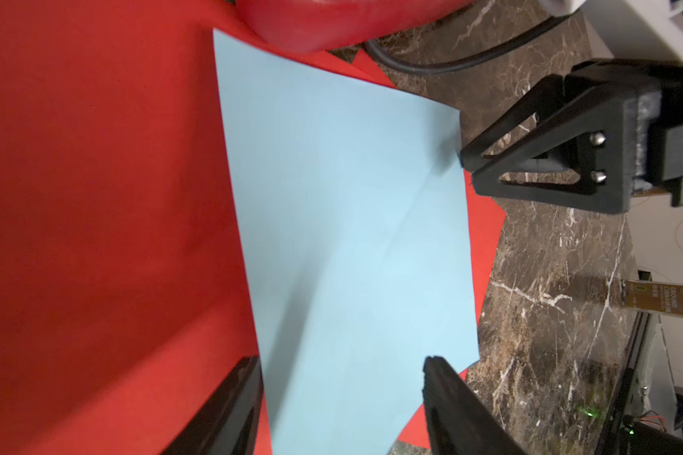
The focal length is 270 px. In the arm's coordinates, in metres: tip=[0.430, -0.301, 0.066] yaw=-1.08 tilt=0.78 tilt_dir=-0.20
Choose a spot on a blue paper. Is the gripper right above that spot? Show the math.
Blue paper: pixel (349, 176)
Where the gripper would land: (290, 332)
Error right in the image ≈ 0.032 m
Error up in the image ≈ 0.077 m
Image right, in the arm's axes = (cos(yaw), sin(yaw)) = (cos(-1.08), sin(-1.08)) = (0.471, -0.882)
Image up, in the arm's axes = (-sin(yaw), cos(yaw)) = (0.882, 0.471)
Move = error right × image right + error up × image up = 0.032 × (0.471, -0.882) + 0.077 × (0.882, 0.471) = (0.083, 0.008) m
New position = tip + move = (0.430, -0.301) + (0.083, 0.008) = (0.513, -0.293) m
Length of the move = √(0.083² + 0.008²) = 0.083 m
Lined up (within 0.02 m)? 0.083 ≥ 0.02, so no
